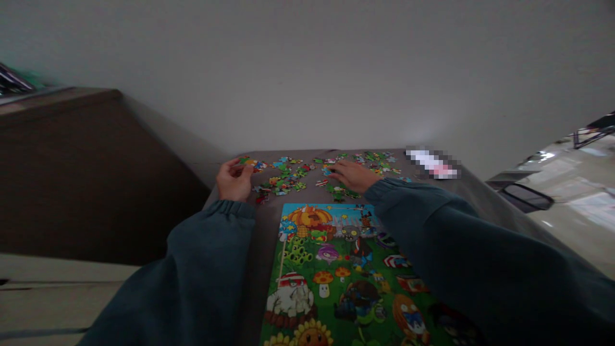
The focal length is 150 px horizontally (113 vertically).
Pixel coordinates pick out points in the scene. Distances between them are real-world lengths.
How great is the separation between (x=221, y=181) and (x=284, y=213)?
151 millimetres

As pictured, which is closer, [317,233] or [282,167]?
[317,233]

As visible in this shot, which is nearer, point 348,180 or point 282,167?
point 348,180

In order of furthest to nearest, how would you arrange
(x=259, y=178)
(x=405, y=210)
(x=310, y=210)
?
(x=259, y=178), (x=310, y=210), (x=405, y=210)

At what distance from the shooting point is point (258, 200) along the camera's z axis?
1.128ft

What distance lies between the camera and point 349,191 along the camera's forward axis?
0.38 metres

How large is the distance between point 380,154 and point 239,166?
0.42m

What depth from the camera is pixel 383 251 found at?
0.886 ft

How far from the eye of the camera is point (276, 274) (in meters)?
0.23

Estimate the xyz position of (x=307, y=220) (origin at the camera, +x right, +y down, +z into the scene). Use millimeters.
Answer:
(-9, 126, 310)

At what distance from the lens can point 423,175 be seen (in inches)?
17.50

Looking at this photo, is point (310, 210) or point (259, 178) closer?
point (310, 210)

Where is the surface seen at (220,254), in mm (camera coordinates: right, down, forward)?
(-117, 139, 198)

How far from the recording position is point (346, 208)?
341 mm

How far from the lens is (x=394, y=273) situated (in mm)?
243

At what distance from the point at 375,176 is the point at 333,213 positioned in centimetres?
13.6

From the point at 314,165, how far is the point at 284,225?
228mm

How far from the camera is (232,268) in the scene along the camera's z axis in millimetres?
195

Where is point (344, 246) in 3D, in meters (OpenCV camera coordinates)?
(0.058, 0.172, 0.272)

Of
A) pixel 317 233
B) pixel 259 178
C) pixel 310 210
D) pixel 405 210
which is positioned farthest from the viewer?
pixel 259 178

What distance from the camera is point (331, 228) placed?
29.9cm

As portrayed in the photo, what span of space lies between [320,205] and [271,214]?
106 millimetres

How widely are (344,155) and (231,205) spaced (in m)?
0.37
